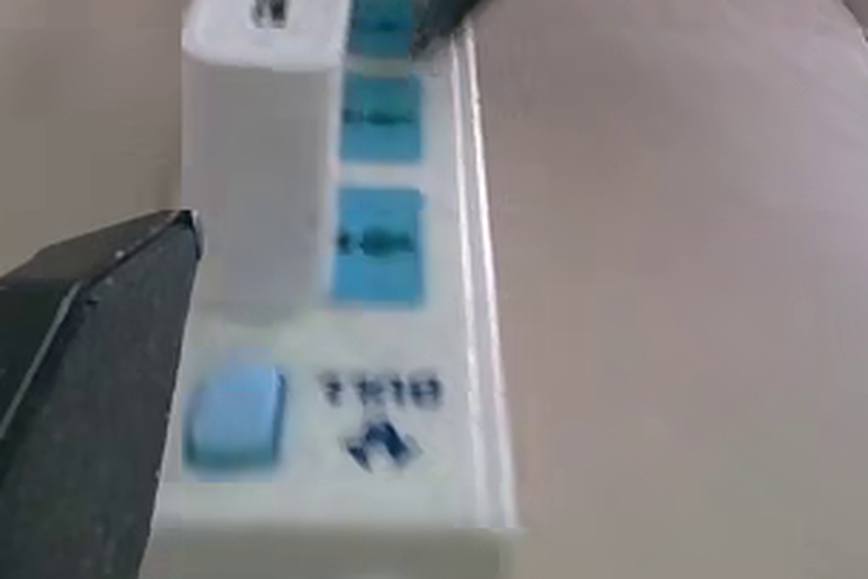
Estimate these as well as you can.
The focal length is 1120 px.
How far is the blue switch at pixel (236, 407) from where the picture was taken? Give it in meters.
0.158 m.

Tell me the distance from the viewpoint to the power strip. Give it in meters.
0.151 m.

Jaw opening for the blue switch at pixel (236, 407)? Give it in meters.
0.013 m.

